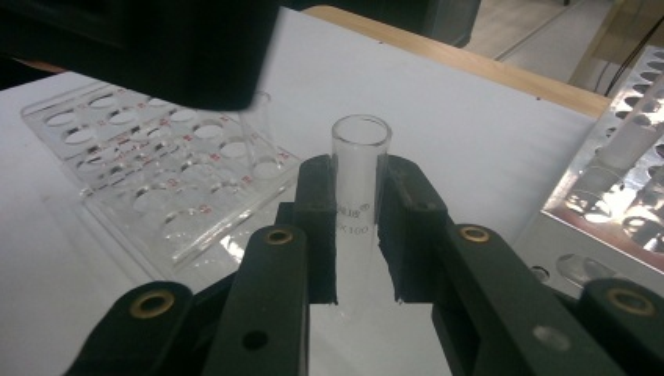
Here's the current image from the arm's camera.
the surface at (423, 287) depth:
82 mm
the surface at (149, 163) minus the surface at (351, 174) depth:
88 mm
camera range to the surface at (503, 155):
288 mm
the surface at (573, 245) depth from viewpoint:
147 mm
